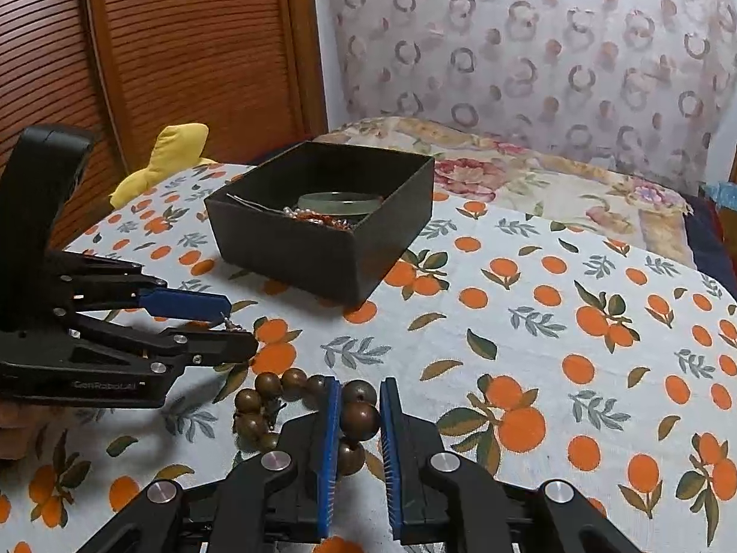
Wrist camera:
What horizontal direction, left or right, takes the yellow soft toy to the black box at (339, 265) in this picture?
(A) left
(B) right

(B) right

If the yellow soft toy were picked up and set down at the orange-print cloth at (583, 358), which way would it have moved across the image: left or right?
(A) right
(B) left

(A) right

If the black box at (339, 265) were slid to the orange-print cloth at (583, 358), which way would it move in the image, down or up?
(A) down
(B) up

(A) down

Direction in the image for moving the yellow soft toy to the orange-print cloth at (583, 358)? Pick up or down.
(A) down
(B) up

(A) down

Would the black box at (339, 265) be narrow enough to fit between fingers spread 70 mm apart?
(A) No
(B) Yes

(A) No

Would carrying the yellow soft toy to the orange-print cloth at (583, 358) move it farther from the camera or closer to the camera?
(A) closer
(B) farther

(A) closer

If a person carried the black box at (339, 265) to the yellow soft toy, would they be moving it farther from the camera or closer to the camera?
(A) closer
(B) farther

(B) farther

